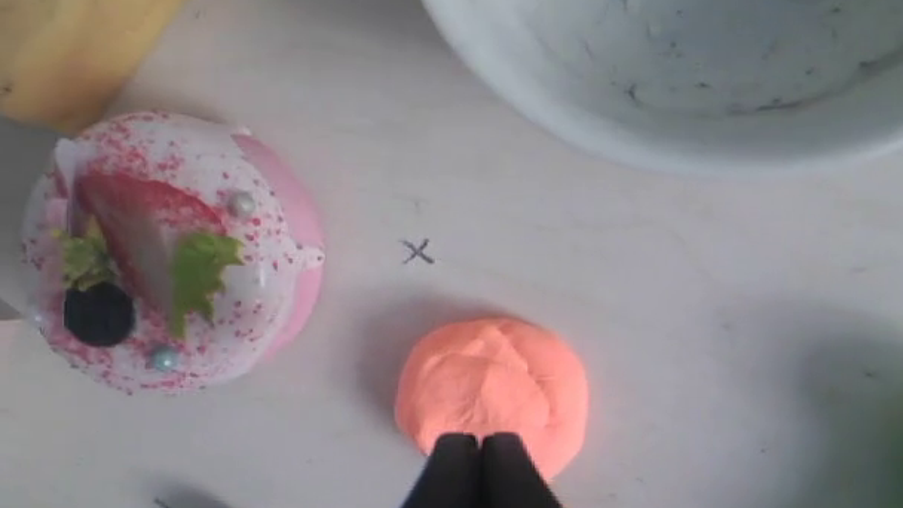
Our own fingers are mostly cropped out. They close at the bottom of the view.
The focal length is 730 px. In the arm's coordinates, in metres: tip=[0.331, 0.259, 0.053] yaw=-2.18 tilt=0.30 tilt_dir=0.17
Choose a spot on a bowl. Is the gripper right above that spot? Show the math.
Bowl: at (680, 64)
Where the gripper would land: (523, 398)
Offset right in the image ≈ 0.032 m
Offset up in the image ≈ 0.078 m
Image right, in the arm's axes = (cos(yaw), sin(yaw)) = (cos(-2.18), sin(-2.18)) = (-0.572, -0.820)
Image up, in the arm's axes = (-sin(yaw), cos(yaw)) = (0.820, -0.572)
Move = offset right * image right + offset up * image up = 0.032 * (-0.572, -0.820) + 0.078 * (0.820, -0.572) = (0.046, -0.071) m
Goal = tip + move = (0.331, 0.259) + (0.046, -0.071) = (0.377, 0.188) m
Distance to move = sqrt(0.046^2 + (-0.071)^2) = 0.085 m
Lined up (within 0.02 m)? 0.085 >= 0.02, so no
